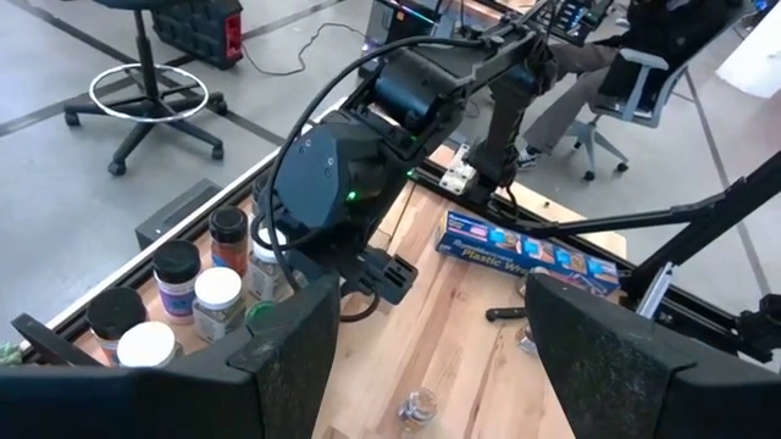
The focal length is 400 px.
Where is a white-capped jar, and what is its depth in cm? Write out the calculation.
Position in the image: (217, 305)
Endpoints: (193, 306), (242, 301)
Size in pixels = √((242 − 193)² + (306 − 301)²) = 49 px
Actual size ≈ 5.0 cm
Depth = focal length × actual size ÷ size in pixels = 400 × 5.0 ÷ 49 = 40.8 cm
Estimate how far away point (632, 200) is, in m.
2.633
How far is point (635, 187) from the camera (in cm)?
276.6
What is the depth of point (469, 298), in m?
0.683
